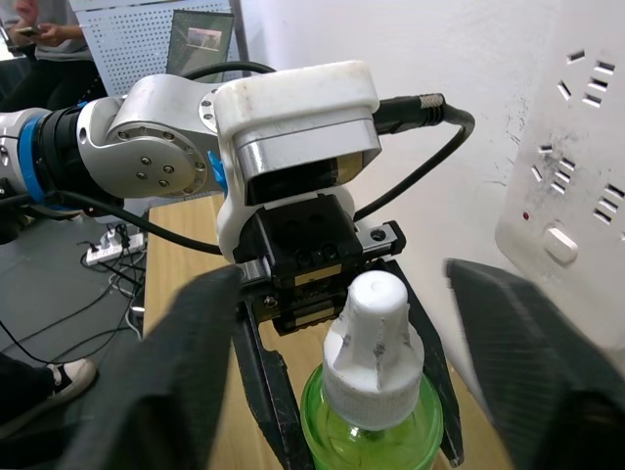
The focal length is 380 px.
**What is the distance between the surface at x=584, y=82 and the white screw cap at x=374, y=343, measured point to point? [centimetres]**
14.3

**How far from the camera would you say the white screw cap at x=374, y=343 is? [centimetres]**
9.3

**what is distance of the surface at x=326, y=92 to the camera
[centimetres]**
10.4

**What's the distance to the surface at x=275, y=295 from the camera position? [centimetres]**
14.8

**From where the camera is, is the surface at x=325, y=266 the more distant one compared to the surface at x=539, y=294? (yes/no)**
yes

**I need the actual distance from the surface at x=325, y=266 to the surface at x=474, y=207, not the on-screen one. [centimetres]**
18.9

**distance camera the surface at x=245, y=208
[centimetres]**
15.5

